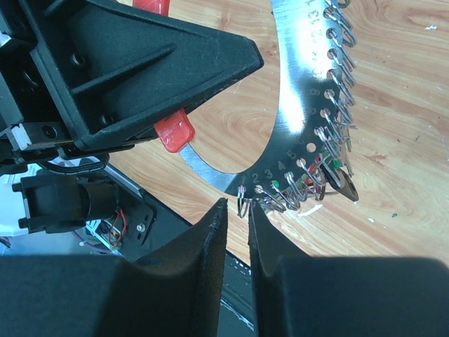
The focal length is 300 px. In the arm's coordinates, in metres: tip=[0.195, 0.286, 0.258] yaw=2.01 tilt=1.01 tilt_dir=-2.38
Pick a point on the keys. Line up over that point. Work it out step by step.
Keys: at (320, 175)
Spot straight below the gripper: (334, 194)
Error right in the picture: about 0.040 m (measured parallel to the ground, though from here the point appears left of the landing spot)
Error up in the picture: about 0.014 m
Picture right, in the arm's axes = (cos(yaw), sin(yaw)) = (cos(2.01), sin(2.01)) = (-0.425, 0.905)
Picture up, in the arm's axes = (-sin(yaw), cos(yaw)) = (-0.905, -0.425)
Move = error right * picture right + error up * picture up = 0.040 * (-0.425, 0.905) + 0.014 * (-0.905, -0.425) = (-0.030, 0.030) m
New position = tip + move = (0.195, 0.286) + (-0.030, 0.030) = (0.165, 0.316) m
Length of the move = sqrt((-0.030)^2 + 0.030^2) = 0.042 m
Lined up before the move (within 0.02 m)? 0.042 >= 0.02, so no
